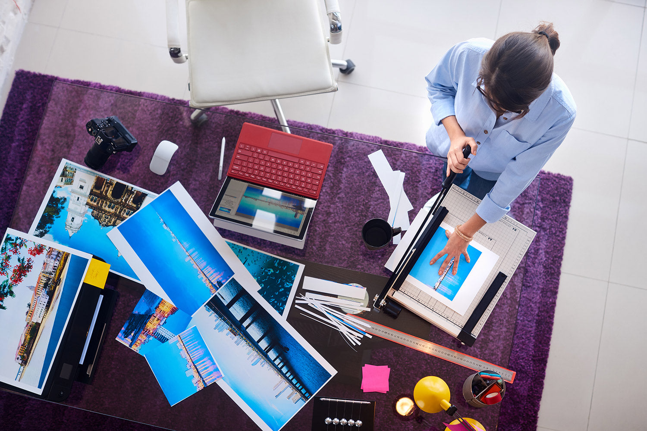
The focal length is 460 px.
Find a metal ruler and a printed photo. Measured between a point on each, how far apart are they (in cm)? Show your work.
Metal ruler: pixel (434, 349), depth ~ 141.9 cm
Printed photo: pixel (173, 253), depth ~ 144.9 cm
Offset in the image plane ~ 86.6 cm
Depth offset = 144.9 - 141.9 = 3.0 cm
Straight-line distance = sqrt(offset in the image plane**2 + depth offset**2) = sqrt(86.6**2 + 3.0**2) = 86.7 cm
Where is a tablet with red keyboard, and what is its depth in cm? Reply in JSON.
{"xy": [280, 160], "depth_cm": 145.7}
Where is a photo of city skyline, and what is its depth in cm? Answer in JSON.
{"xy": [87, 212], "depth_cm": 147.3}
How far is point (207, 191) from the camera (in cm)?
150.3
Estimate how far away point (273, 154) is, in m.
1.46
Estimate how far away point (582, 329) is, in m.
1.99
